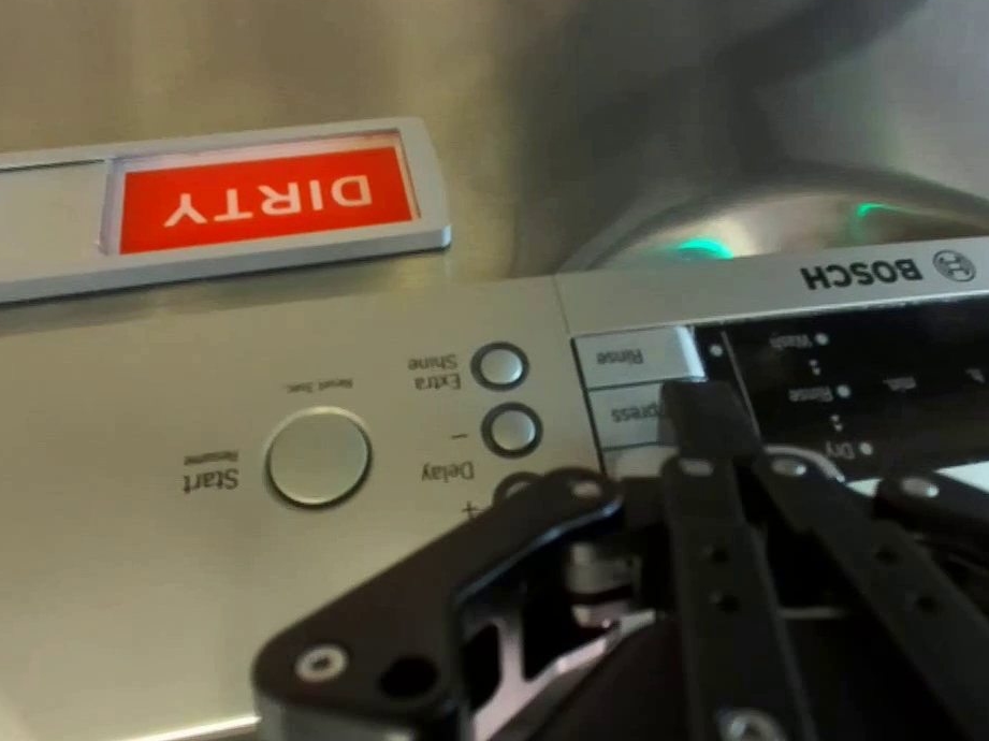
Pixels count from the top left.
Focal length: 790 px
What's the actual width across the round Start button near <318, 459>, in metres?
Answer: 0.021 m.
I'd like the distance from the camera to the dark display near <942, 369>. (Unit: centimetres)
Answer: 19.5 cm.
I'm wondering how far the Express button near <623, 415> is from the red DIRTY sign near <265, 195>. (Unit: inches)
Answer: 4.5 in.
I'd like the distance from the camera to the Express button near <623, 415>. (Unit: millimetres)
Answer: 175 mm.
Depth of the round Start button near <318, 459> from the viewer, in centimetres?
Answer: 16.2 cm.
